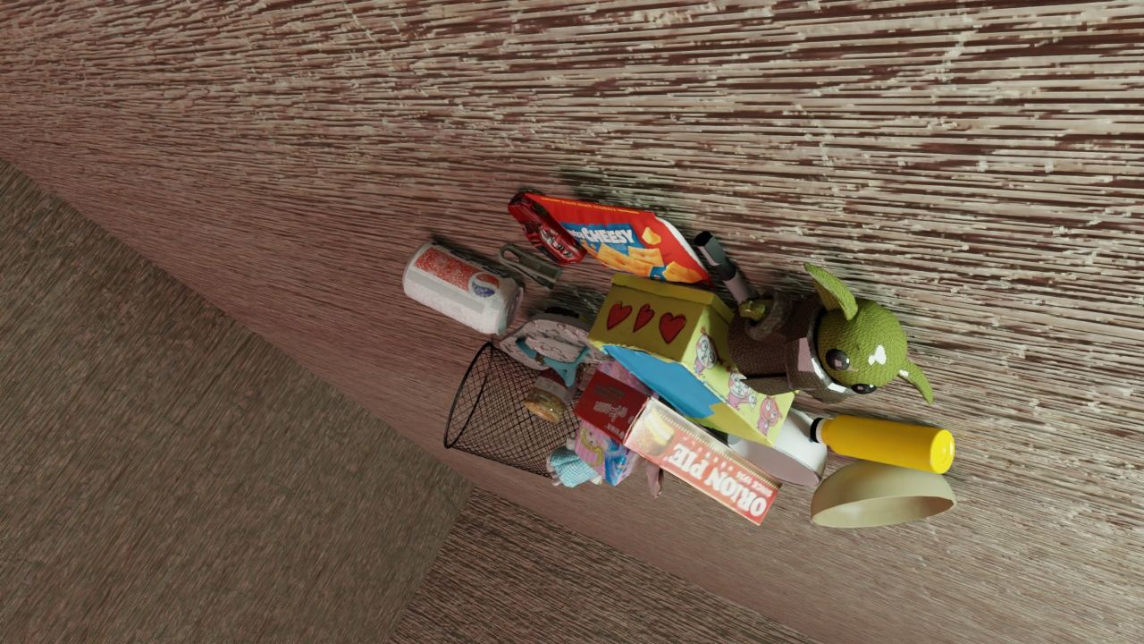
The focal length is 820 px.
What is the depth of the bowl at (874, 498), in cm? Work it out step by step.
Edge pixels: (813, 495), (955, 495)
Real size ≈ 15.8 cm
Size in pixels = 955 - 813 = 142 px
Depth = focal length · real size / size in pixels = 820 · 15.8 / 142 = 91.2 cm
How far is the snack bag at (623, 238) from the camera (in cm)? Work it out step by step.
Edge pixels: (510, 201), (712, 285)
Real size ≈ 19.2 cm
Size in pixels = √((712 - 510)² + (285 - 201)²) = 219 px
Depth = focal length · real size / size in pixels = 820 · 19.2 / 219 = 71.9 cm
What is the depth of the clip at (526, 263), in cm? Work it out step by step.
Edge pixels: (498, 250), (558, 279)
Real size ≈ 7.5 cm
Size in pixels = √((558 - 498)² + (279 - 250)²) = 67 px
Depth = focal length · real size / size in pixels = 820 · 7.5 / 67 = 91.8 cm
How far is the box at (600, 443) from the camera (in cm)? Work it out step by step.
Edge pixels: (614, 360), (614, 486)
Real size ≈ 15.8 cm
Size in pixels = 486 - 360 = 126 px
Depth = focal length · real size / size in pixels = 820 · 15.8 / 126 = 102.8 cm
